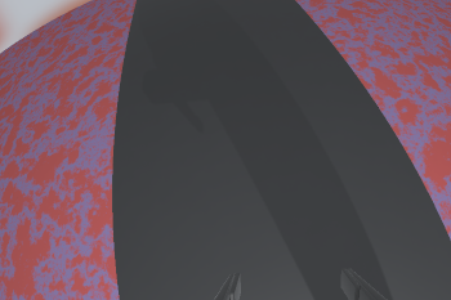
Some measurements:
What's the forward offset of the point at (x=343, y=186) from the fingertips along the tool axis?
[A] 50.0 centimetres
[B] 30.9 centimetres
B

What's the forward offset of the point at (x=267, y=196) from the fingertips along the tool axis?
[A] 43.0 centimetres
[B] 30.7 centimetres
B

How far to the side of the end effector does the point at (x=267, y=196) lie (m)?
left by 0.014 metres

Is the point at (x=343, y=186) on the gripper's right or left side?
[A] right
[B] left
A

